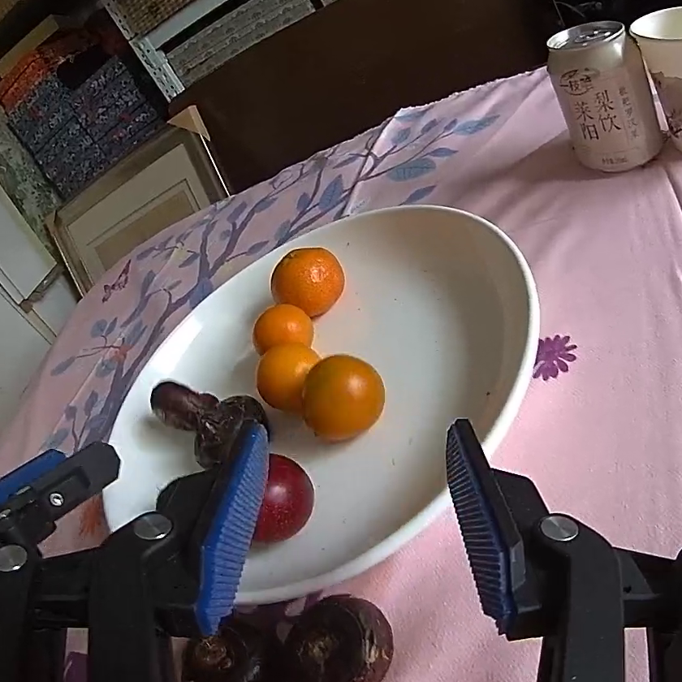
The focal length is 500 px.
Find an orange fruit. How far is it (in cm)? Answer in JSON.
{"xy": [344, 396], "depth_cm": 21.8}
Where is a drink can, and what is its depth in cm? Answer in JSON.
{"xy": [597, 66], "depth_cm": 24.6}
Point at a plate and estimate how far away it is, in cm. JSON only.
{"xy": [438, 308], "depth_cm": 27.0}
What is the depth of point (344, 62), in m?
1.023
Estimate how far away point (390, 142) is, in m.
0.489
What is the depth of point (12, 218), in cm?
126.7
